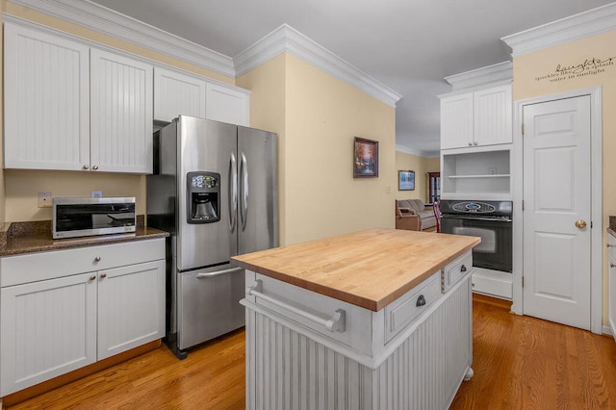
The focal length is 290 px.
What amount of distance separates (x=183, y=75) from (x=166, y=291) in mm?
1868

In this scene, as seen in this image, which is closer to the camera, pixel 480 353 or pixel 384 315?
pixel 384 315

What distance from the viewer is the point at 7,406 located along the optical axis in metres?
1.65

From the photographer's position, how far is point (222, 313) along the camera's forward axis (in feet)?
7.84

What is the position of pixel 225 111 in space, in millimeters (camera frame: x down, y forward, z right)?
(-944, 2908, -828)

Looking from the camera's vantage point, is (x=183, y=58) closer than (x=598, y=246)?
No

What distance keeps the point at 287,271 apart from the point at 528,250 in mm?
2802

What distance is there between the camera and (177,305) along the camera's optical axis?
7.17 ft

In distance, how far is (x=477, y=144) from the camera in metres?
3.21

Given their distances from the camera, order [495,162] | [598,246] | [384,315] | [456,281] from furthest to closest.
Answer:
[495,162] → [598,246] → [456,281] → [384,315]

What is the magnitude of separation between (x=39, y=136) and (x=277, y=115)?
1.80 metres

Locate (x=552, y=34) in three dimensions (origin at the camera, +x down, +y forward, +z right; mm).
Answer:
(-1535, 2598, 2201)

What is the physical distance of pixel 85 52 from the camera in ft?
6.77

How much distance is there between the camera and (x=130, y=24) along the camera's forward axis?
251 centimetres

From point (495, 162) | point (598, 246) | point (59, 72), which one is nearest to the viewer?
point (59, 72)

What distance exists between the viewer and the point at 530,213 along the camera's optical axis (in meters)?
2.79

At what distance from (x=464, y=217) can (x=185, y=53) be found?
3451 millimetres

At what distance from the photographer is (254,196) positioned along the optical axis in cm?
259

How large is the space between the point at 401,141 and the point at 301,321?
28.0 feet

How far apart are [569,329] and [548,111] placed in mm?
1954

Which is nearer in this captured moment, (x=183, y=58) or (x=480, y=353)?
(x=480, y=353)

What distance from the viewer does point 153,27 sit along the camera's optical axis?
261 centimetres

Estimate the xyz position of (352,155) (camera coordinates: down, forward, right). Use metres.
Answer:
(-0.62, 3.61, 0.56)
